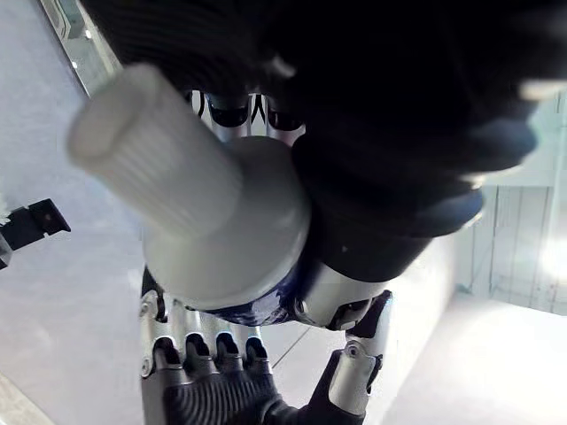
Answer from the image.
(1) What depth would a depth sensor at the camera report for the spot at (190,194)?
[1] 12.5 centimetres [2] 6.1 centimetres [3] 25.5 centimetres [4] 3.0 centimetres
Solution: 2
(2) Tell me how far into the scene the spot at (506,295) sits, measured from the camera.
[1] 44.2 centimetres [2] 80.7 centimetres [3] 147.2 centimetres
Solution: 3
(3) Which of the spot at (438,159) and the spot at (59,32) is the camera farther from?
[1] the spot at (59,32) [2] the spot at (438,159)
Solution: 1
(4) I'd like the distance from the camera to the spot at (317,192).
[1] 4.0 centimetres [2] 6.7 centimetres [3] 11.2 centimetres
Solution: 2
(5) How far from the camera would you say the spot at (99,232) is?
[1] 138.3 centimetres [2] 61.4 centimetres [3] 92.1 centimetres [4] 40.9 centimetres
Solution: 4
